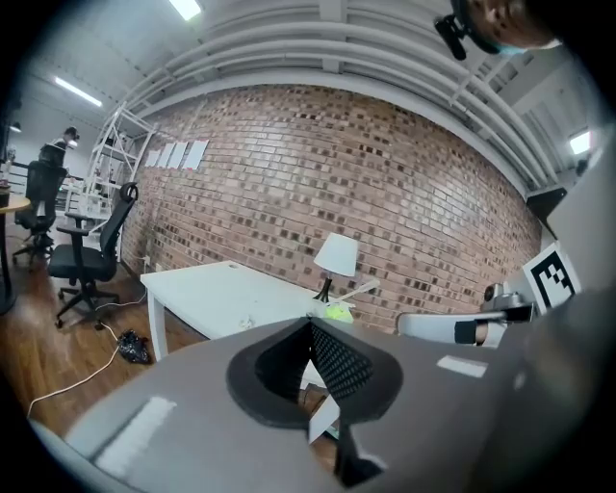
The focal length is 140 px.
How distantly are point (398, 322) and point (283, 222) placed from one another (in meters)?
0.840

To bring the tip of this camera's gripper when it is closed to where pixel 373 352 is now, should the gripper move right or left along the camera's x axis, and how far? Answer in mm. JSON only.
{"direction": "right", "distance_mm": 23}

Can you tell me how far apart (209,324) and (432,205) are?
1.326 metres

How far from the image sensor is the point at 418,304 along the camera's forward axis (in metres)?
0.813

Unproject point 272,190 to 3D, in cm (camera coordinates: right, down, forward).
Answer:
(-22.8, -36.8, 90.7)

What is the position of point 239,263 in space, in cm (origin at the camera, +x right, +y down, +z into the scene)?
(-46.5, 11.9, 93.1)

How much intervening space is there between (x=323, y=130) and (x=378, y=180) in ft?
1.747

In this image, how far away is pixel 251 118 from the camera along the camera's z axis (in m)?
0.931

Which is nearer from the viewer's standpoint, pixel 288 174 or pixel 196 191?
pixel 288 174

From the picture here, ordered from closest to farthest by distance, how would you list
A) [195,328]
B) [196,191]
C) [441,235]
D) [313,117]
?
[195,328] → [441,235] → [313,117] → [196,191]

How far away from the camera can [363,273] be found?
2.800 feet

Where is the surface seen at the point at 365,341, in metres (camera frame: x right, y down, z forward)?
(0.031, 0.052, 0.067)

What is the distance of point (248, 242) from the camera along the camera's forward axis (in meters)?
0.923

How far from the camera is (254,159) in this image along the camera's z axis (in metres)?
0.923

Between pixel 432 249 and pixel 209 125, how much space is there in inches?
83.80

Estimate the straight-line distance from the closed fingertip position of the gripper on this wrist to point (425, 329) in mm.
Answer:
135

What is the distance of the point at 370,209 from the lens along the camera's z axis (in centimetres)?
85.0

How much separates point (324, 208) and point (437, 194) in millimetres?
835

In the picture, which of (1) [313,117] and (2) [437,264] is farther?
(1) [313,117]

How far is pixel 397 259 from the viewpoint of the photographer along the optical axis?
0.832m

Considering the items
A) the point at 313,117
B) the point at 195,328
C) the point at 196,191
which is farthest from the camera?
the point at 196,191

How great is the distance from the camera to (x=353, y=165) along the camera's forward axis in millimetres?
858

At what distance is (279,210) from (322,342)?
34.95 inches

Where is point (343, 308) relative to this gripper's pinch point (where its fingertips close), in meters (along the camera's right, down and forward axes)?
(0.141, 0.210, 0.460)

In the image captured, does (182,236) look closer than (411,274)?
No

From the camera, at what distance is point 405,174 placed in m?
0.824

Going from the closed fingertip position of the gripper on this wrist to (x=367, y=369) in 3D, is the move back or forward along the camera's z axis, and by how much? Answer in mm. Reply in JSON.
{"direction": "back", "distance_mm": 62}
